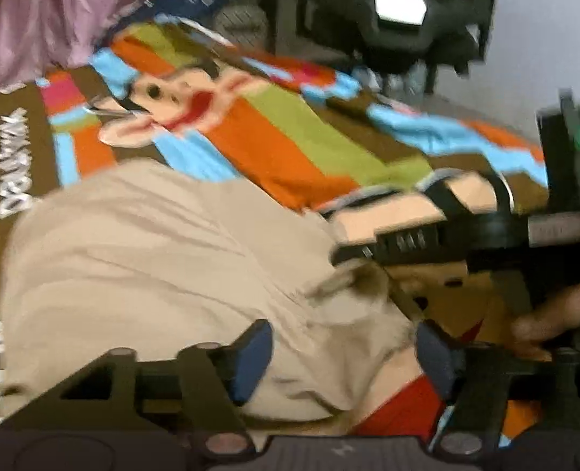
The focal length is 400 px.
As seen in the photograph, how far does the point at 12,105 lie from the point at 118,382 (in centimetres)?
97.7

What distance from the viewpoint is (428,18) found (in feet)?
2.635

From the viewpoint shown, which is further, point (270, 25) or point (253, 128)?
point (270, 25)

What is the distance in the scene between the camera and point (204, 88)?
678mm

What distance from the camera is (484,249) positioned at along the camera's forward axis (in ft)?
0.626

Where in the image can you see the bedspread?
(12,192)

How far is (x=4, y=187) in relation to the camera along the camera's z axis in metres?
0.509

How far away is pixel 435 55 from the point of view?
0.901 m

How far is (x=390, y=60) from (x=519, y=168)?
0.628 meters

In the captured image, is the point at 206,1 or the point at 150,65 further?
the point at 206,1

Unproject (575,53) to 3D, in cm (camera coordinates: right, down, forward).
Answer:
(125.0, -83.2, 131.2)

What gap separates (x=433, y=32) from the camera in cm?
82.2

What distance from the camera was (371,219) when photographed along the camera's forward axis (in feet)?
1.210

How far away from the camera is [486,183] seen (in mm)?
385

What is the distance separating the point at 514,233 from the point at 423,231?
0.051 meters

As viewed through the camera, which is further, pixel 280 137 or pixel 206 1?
pixel 206 1

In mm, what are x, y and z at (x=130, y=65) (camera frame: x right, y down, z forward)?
(-400, -405, 858)

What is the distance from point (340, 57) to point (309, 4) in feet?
0.649
